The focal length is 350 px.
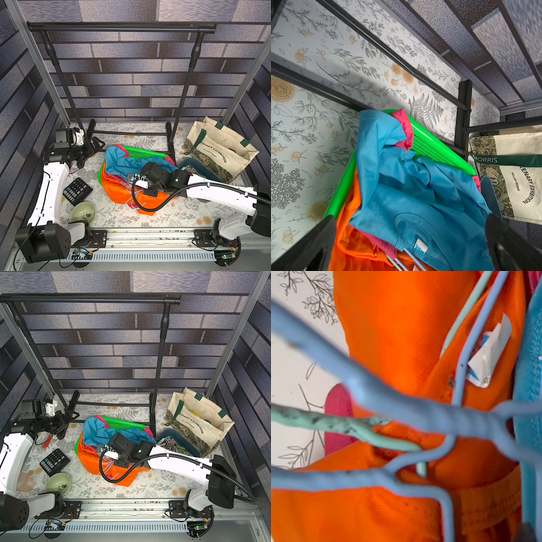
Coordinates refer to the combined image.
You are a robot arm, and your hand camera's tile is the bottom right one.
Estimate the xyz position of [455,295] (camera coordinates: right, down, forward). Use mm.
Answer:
(19, -42, 143)

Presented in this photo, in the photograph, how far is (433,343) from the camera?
14.4 cm

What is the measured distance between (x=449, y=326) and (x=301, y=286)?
13.2 cm

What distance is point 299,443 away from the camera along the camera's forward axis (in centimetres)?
24.8

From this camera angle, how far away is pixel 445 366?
0.455 feet

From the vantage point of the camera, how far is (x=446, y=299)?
14.3cm

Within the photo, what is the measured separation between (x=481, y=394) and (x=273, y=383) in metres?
0.147

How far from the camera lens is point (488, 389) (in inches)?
5.46

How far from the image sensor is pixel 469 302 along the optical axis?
0.461 ft

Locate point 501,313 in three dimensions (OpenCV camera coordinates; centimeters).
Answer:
(3.7, -3.5, 13.9)

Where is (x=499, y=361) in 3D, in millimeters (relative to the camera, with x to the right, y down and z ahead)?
(36, -16, 138)

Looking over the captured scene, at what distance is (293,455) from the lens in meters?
0.248

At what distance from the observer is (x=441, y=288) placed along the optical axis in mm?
142

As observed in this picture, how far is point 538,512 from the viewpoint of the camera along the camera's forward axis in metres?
0.091
